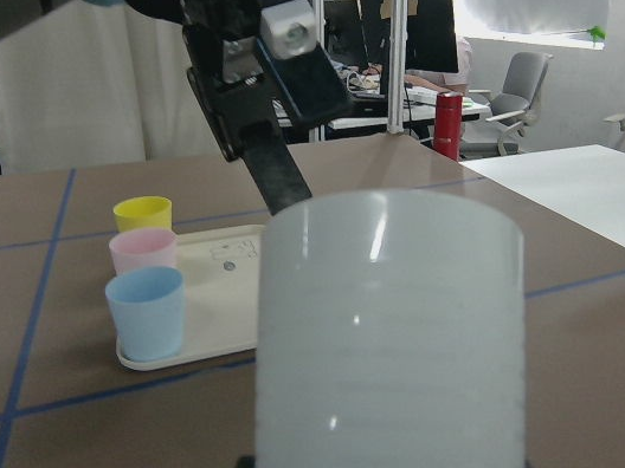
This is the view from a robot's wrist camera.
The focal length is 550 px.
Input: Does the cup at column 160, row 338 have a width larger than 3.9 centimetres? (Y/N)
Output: Y.
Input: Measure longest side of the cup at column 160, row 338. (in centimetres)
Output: I make the cup at column 160, row 338 about 9.7 centimetres.
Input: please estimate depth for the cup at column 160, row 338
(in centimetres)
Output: It's about 55.7 centimetres away.
